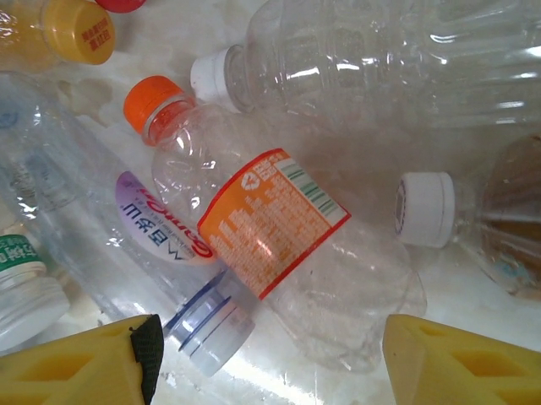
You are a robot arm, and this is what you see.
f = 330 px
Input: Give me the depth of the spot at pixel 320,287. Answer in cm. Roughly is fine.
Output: 12cm.
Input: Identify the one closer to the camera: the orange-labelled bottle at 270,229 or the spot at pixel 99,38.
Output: The orange-labelled bottle at 270,229.
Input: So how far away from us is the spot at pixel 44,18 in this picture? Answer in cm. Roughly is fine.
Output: 16cm.
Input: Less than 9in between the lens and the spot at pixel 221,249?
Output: Yes.
